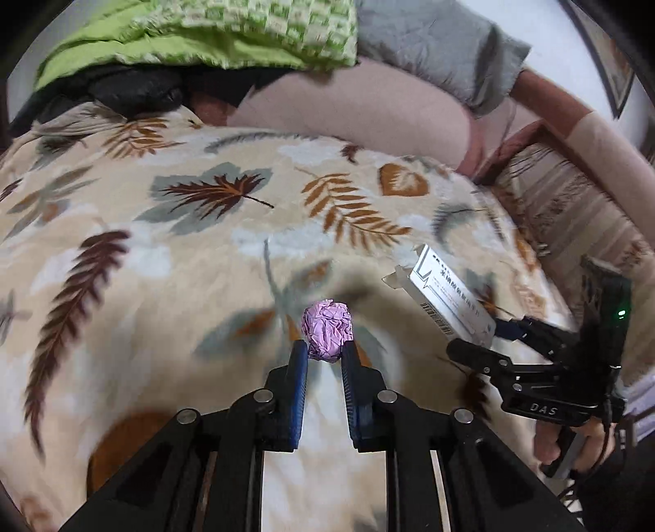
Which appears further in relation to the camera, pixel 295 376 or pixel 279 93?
pixel 279 93

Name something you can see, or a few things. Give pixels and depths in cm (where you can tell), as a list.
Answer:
- pink cushion [351, 119]: 45.1 cm
- box [450, 303]: 17.4 cm
- striped armrest [573, 213]
- grey quilt [442, 53]
- leaf-patterned blanket [184, 254]: 20.1 cm
- crumpled purple paper ball [327, 334]: 12.0 cm

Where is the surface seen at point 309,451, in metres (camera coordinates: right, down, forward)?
(-0.009, 0.117, 0.145)

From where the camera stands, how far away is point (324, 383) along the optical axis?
18.1cm

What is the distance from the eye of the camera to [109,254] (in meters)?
0.170

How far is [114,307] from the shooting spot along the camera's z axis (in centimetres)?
15.1

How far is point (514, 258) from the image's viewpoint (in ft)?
1.352

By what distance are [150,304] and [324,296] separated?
153 mm

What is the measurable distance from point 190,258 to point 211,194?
9.6 cm

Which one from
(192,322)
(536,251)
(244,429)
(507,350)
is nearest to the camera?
(244,429)

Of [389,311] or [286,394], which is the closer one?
[286,394]

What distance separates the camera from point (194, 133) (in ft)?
1.091

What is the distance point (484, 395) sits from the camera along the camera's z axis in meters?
0.210

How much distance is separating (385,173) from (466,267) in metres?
0.221

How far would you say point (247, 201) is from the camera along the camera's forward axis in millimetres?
264

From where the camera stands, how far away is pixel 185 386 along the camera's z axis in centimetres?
14.4

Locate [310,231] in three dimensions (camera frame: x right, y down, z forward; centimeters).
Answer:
(-1.4, -5.4, 26.6)

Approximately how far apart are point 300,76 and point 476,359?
0.528 m
